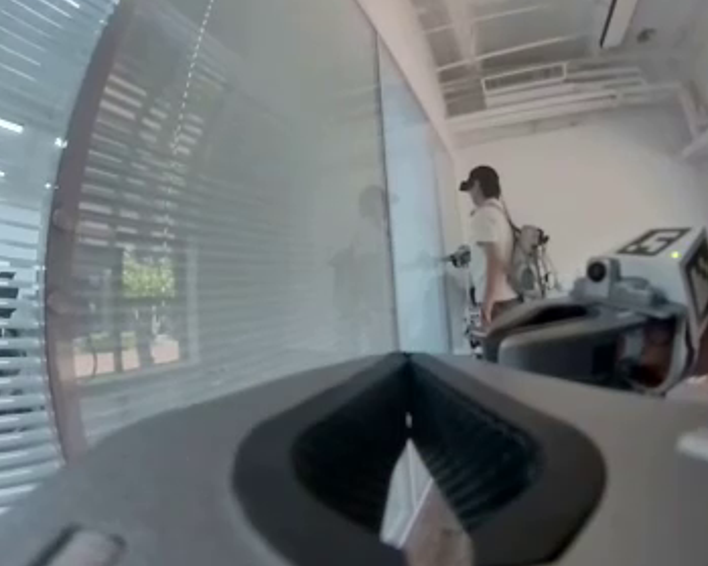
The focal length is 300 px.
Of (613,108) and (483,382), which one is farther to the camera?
(613,108)

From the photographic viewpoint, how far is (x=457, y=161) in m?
3.009

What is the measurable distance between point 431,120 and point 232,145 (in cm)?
200.4

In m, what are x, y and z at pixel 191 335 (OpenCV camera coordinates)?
(-0.247, 0.088, 0.461)

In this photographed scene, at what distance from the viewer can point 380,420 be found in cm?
9.9

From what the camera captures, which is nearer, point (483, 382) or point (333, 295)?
point (483, 382)

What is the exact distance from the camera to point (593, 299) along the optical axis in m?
0.198

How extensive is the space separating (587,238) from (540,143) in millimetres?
1124

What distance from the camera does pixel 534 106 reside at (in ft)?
7.712

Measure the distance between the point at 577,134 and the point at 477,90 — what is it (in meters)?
1.195

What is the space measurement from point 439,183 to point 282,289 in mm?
1783

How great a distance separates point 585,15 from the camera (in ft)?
5.085

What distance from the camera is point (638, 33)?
1456 mm

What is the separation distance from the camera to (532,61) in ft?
7.438

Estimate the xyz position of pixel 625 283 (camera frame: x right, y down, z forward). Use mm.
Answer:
(188, 11, 171)

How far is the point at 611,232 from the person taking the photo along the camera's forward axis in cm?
238.9

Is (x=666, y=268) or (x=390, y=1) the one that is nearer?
(x=666, y=268)

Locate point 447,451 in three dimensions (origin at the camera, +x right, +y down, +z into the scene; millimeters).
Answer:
(27, 54, 92)

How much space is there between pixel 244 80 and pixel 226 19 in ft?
0.433

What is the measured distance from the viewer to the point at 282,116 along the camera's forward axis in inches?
24.52

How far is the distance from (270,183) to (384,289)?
2.061 feet

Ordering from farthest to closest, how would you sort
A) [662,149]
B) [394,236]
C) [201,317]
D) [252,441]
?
[662,149], [394,236], [201,317], [252,441]

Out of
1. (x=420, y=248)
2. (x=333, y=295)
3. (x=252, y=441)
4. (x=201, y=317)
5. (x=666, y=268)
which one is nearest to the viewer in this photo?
(x=252, y=441)
